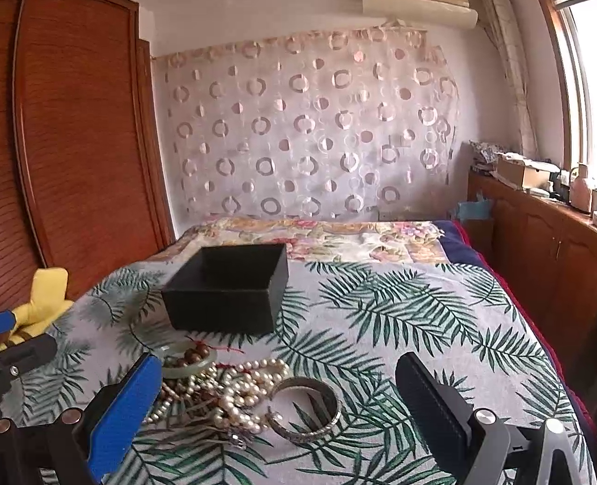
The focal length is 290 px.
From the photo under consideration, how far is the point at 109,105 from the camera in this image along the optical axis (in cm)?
97.1

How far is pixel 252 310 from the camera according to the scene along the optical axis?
0.29 meters

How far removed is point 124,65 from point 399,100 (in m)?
1.76

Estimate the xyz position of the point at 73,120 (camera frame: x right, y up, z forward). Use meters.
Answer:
(-0.842, 0.507, 0.776)

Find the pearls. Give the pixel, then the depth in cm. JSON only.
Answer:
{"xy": [243, 389], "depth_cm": 20.3}

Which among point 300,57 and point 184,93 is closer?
point 300,57

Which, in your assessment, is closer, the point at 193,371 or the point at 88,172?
the point at 193,371

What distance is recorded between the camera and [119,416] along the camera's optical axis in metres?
0.06

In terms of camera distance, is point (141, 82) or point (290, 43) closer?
point (141, 82)

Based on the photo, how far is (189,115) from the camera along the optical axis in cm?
205.7

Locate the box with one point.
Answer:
(228, 288)

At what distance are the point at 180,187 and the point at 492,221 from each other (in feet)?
7.90

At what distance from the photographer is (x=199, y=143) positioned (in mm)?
2142

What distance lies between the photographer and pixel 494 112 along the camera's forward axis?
1706mm

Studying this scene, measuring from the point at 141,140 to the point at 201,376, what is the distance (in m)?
1.37

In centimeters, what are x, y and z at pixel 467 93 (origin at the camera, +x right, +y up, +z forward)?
(129.9, 118.4, 170.7)

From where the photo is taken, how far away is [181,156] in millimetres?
2190

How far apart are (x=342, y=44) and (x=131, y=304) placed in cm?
216.1

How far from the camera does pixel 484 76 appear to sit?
1618mm
